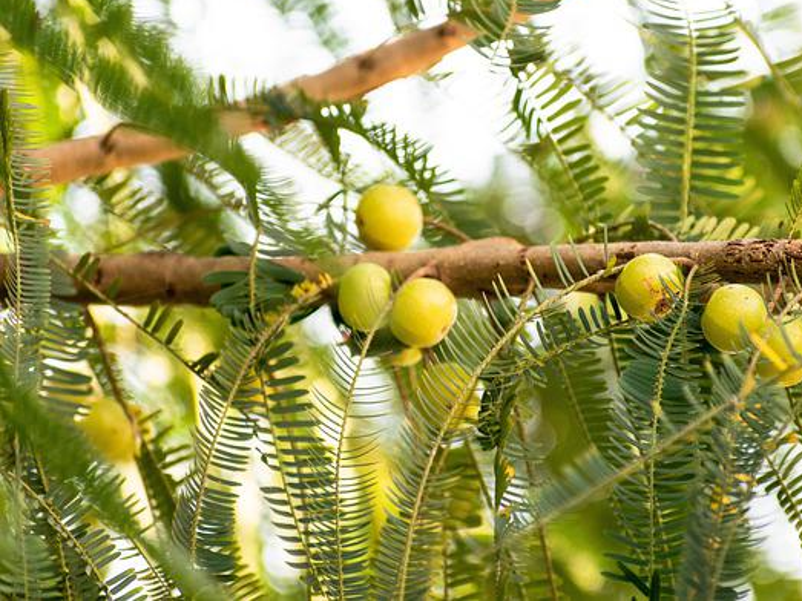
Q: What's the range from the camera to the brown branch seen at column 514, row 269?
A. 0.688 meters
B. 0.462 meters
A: A
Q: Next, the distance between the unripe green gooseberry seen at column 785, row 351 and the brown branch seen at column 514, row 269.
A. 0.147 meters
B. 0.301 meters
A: A
